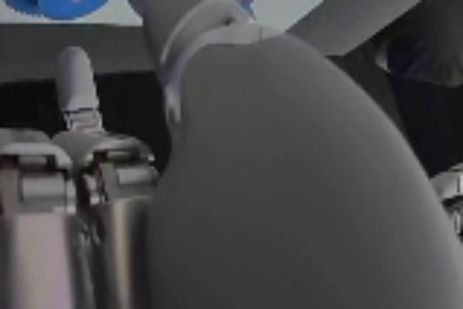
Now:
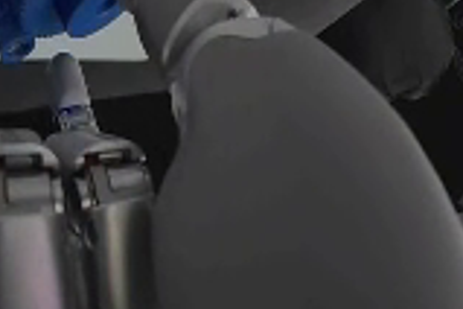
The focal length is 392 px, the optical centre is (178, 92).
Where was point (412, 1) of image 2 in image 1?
out of view
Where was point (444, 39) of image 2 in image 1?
out of view
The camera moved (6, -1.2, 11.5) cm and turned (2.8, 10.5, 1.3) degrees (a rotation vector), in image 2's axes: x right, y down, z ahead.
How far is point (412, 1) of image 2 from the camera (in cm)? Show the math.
Match in image 1: out of view, so can't triangulate
Estimated depth ≈ 114.5 cm
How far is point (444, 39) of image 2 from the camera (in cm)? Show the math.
Match in image 1: out of view, so can't triangulate
Estimated depth ≈ 118.9 cm
